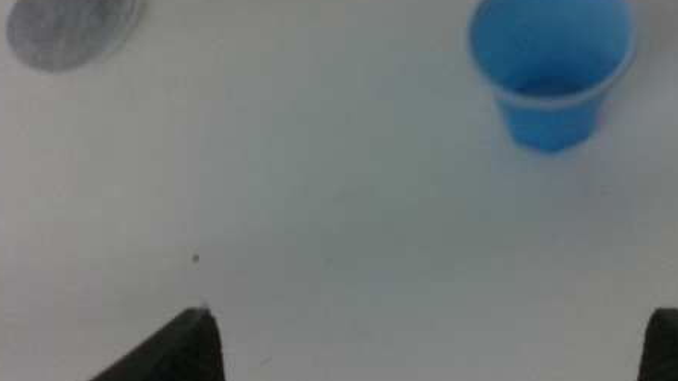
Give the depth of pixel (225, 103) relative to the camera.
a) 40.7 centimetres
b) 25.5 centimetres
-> a
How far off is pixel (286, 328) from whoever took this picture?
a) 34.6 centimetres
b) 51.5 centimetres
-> a
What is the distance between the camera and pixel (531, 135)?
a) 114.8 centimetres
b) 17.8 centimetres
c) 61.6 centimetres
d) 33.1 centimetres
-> d
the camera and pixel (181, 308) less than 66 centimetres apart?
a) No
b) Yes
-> b
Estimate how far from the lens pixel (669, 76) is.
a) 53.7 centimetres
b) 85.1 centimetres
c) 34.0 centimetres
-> c
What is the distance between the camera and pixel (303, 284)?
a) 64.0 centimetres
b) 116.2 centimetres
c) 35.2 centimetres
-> c
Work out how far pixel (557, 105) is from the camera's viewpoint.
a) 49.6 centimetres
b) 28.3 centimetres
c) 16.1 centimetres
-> b
